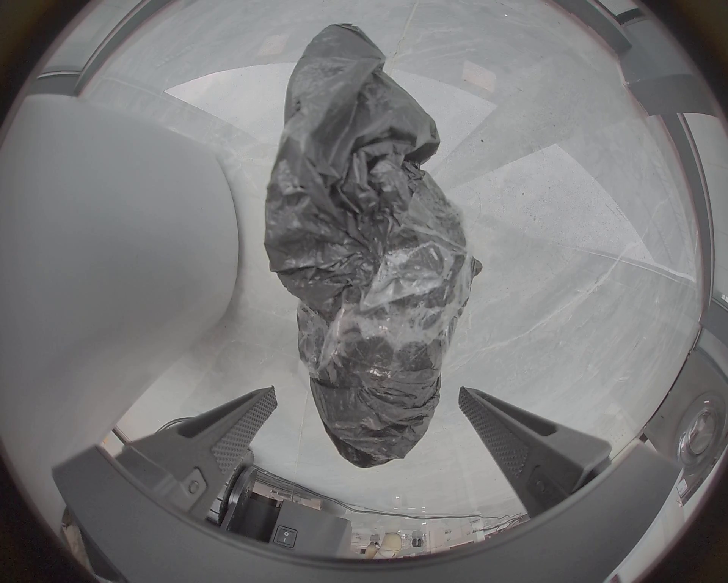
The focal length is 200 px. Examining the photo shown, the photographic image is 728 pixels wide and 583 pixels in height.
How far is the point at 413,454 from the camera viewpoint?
0.221 m

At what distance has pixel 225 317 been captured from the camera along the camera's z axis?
0.562 feet
